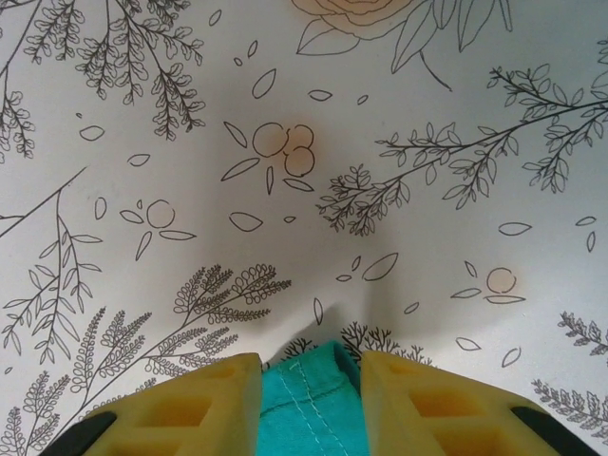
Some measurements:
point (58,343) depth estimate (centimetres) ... 11.0
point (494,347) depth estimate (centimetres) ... 10.0
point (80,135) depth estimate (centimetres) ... 10.2
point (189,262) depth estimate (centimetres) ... 10.4
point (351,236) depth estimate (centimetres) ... 10.0
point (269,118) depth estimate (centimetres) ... 9.8
